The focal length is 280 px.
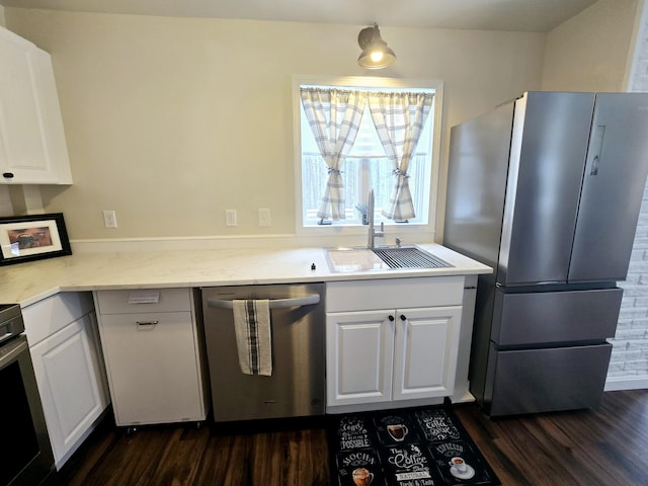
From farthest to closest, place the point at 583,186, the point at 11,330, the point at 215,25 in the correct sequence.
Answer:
the point at 215,25 → the point at 583,186 → the point at 11,330

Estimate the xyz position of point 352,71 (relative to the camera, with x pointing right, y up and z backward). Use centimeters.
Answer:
(19, 115, -188)

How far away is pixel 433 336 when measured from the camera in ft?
5.24

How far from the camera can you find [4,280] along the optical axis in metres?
1.35

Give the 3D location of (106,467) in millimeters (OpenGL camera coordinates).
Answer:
(-1081, -1116, -1395)

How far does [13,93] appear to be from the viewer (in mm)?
1477

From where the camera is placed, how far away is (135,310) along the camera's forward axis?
1428mm

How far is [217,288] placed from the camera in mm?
1402

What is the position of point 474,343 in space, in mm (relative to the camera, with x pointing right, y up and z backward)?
(945, -633, -1762)

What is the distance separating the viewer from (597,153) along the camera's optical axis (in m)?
1.38

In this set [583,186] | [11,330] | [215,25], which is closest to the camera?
[11,330]

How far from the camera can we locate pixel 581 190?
1410mm

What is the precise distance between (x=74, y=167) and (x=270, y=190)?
1.27 metres

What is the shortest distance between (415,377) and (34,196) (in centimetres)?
263

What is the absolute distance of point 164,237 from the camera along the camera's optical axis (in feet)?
6.43

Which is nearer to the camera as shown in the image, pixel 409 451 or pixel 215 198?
pixel 409 451

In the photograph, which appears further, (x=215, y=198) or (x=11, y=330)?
(x=215, y=198)

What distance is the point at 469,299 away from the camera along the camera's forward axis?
165 centimetres

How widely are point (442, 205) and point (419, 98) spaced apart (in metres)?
0.77

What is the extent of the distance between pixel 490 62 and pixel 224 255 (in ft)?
7.45

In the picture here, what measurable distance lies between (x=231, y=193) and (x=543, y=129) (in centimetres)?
182

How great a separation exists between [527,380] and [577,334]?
0.38 meters

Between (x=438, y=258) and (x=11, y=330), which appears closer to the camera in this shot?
(x=11, y=330)
